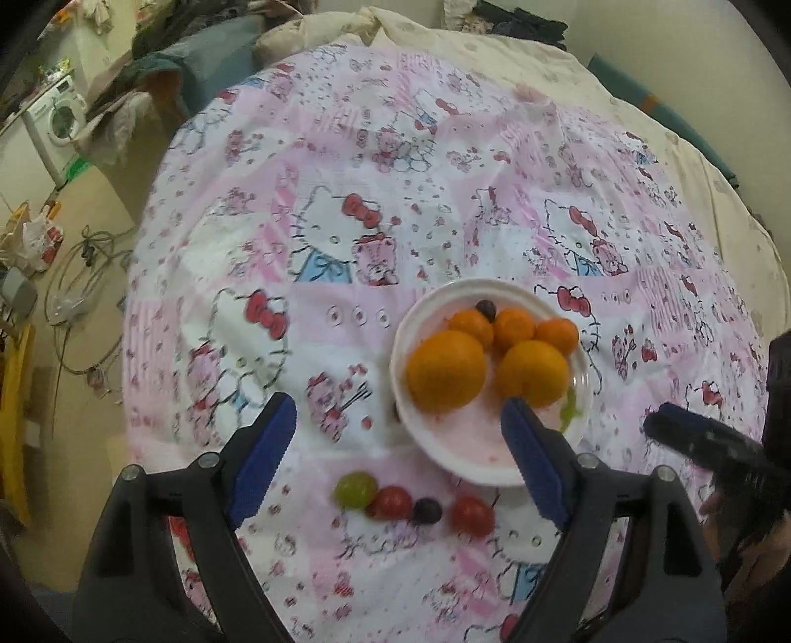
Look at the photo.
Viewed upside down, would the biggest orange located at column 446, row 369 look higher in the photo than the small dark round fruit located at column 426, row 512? no
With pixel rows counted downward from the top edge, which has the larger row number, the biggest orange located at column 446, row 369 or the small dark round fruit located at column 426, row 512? the small dark round fruit
